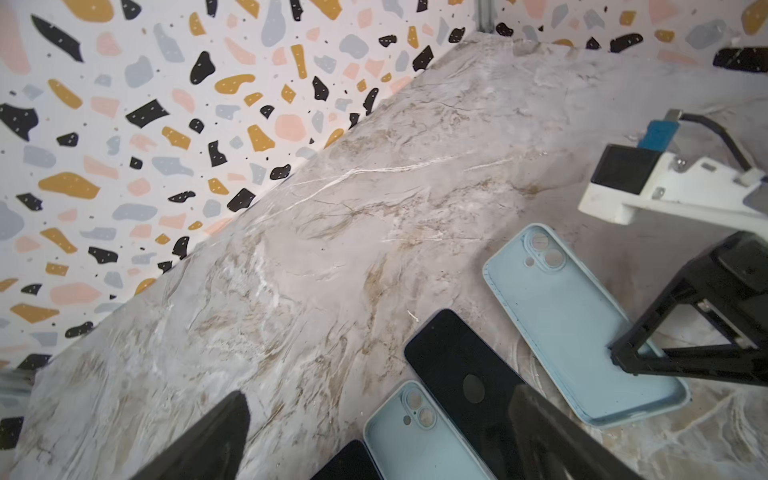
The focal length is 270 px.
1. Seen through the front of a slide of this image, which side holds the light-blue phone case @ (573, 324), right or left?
Right.
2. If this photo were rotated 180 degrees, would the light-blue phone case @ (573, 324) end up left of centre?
Yes.
